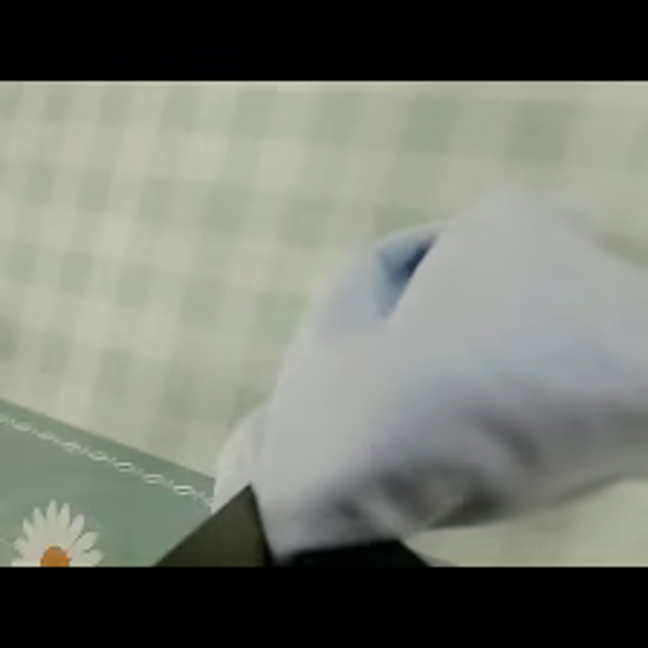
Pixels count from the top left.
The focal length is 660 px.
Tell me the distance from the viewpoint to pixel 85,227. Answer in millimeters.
Approximately 644 millimeters

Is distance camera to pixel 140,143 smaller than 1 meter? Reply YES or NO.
YES

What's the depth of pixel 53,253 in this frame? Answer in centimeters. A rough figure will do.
Approximately 66 centimeters

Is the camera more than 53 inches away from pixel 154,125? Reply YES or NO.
NO

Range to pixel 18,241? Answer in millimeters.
Approximately 688 millimeters

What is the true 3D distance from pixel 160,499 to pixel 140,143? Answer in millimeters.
Approximately 325 millimeters

